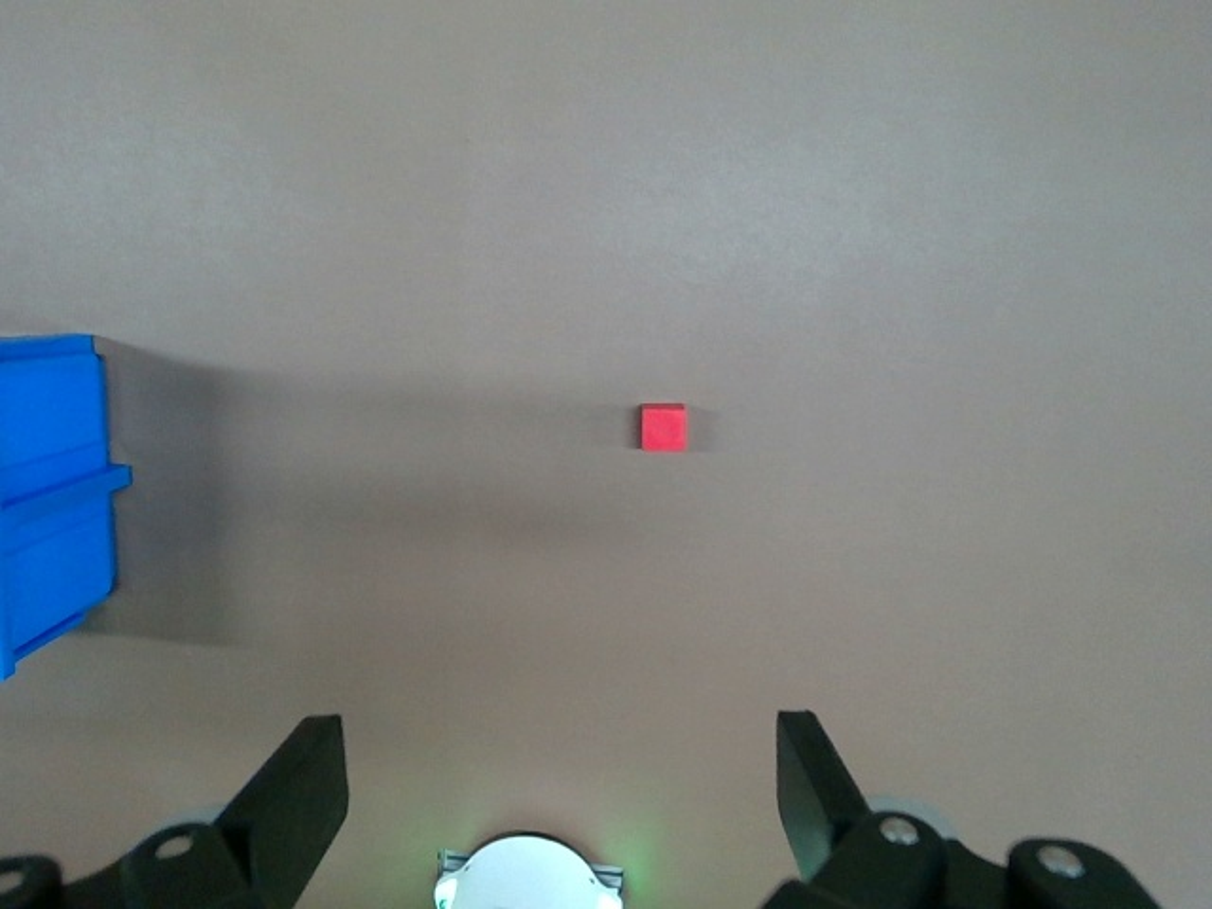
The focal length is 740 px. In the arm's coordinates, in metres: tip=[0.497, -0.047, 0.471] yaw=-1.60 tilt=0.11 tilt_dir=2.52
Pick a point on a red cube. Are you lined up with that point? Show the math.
Red cube: pixel (663, 428)
Where the gripper would land: (627, 409)
Offset right in the image ≈ 0.030 m
Offset up in the image ≈ -0.011 m
Image right, in the arm's axes = (cos(yaw), sin(yaw)) = (cos(-1.60), sin(-1.60)) = (-0.029, -1.000)
Image up, in the arm's axes = (-sin(yaw), cos(yaw)) = (1.000, -0.029)
Move = offset right × image right + offset up × image up = 0.030 × (-0.029, -1.000) + (-0.011) × (1.000, -0.029) = (-0.012, -0.030) m
Target = tip + move = (0.497, -0.047) + (-0.012, -0.030) = (0.485, -0.077) m
Distance to move = √((-0.012)² + (-0.030)²) = 0.032 m
Lined up (within 0.02 m)? 0.032 ≥ 0.02, so no
